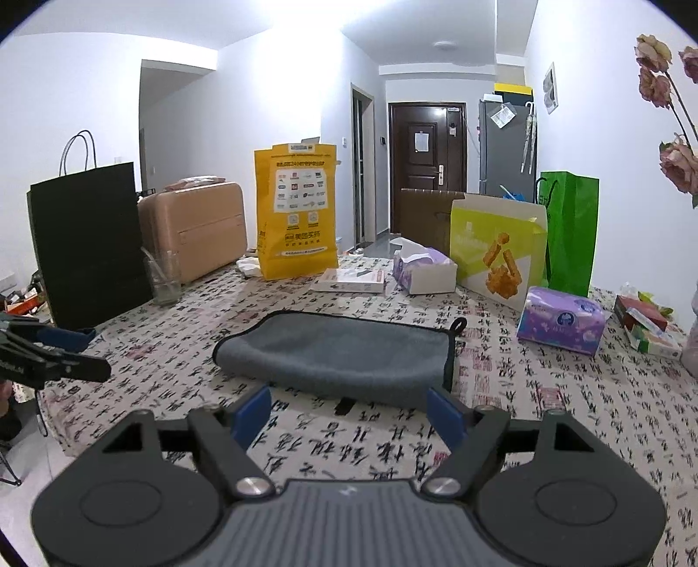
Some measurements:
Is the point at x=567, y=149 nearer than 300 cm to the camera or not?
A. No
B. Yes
B
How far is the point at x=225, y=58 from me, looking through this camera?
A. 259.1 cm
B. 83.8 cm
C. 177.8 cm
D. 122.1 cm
A
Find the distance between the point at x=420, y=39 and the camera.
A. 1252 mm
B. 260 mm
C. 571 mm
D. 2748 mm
D
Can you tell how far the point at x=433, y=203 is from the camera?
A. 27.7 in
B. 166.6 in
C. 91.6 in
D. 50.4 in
D
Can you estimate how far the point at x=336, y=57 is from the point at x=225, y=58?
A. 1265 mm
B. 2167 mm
A
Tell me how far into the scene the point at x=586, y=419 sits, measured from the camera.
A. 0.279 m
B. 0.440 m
A
